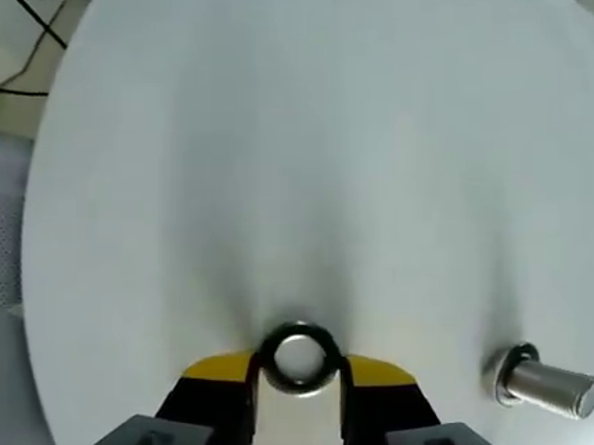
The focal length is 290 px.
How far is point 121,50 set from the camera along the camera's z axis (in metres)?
0.16

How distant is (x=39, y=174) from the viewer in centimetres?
13.7

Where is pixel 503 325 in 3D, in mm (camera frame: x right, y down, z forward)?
(109, 53, 120)

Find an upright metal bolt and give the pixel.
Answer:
[546, 384]

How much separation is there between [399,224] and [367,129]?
1.98 inches

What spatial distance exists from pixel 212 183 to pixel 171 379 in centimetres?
9.7

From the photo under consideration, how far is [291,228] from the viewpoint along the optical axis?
13.0cm

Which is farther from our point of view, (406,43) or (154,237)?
(406,43)

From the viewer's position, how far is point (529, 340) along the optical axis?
4.65 inches

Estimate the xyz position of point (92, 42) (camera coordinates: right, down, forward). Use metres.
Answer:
(-0.164, -0.149, 0.161)

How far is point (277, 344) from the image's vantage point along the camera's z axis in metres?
0.12

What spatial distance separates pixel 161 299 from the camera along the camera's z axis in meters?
0.12

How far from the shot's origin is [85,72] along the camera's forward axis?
15.4 centimetres

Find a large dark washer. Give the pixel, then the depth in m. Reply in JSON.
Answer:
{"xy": [297, 357], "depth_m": 0.118}

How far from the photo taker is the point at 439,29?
0.16 metres

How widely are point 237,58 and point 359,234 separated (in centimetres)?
12.0

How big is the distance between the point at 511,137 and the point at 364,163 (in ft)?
0.35

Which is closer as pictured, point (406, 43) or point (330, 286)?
point (330, 286)

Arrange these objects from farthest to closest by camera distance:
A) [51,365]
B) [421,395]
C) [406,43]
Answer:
[406,43] → [51,365] → [421,395]
